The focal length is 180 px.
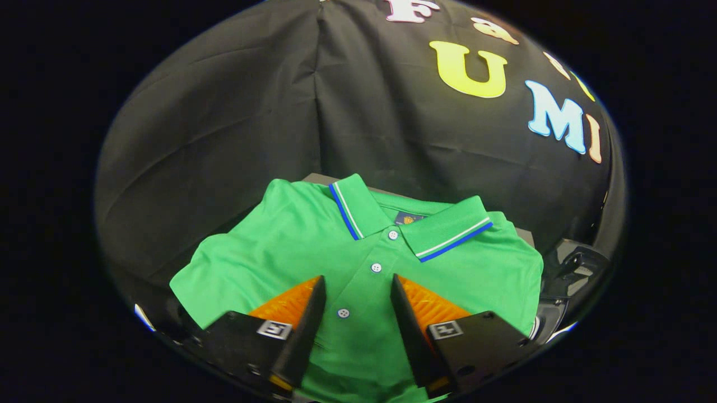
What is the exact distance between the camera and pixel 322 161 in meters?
0.83

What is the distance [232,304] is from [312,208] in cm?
15.2

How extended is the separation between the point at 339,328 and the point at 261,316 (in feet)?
0.19

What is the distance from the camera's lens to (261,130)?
0.49m

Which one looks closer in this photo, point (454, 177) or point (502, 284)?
point (502, 284)

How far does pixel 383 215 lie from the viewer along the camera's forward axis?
0.634ft

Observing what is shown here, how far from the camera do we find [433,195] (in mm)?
819

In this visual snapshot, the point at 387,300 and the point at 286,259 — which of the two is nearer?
the point at 387,300

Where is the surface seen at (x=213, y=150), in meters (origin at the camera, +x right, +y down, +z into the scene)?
(-0.449, -0.201, 0.384)

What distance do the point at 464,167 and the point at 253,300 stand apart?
0.82 metres

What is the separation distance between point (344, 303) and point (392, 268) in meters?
0.06

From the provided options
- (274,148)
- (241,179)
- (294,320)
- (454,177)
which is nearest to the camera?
(294,320)

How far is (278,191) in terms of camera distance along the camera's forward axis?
0.738ft

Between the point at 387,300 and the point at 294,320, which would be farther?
the point at 387,300

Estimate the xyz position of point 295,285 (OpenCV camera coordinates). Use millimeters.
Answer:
(-57, 74, 136)

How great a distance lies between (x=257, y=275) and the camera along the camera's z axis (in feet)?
0.45

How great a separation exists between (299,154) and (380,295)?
27.82 inches

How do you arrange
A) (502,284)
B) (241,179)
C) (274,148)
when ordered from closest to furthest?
(502,284) < (241,179) < (274,148)

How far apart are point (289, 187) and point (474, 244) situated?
24.1 cm

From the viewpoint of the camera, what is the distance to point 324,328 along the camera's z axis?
0.344 ft

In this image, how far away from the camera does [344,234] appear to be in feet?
0.61

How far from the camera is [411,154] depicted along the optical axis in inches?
29.43

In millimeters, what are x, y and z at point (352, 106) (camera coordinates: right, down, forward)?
(-46, -485, 640)
